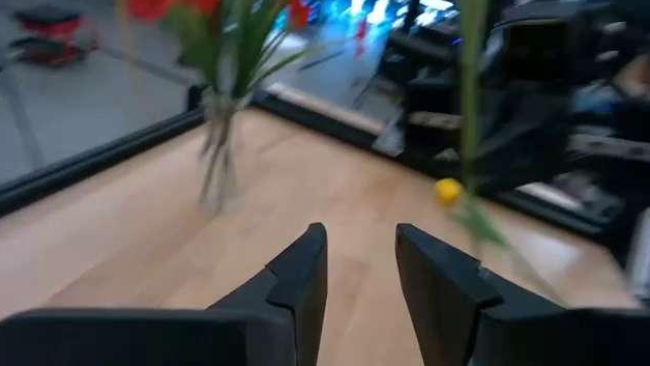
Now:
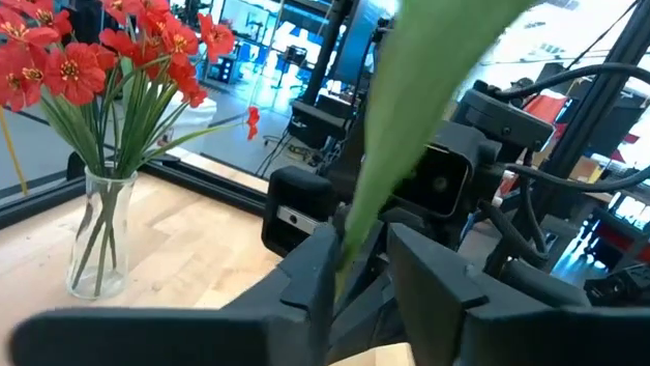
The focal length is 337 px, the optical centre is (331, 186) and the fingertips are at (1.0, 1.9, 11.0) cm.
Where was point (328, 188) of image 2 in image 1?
[454, 85]
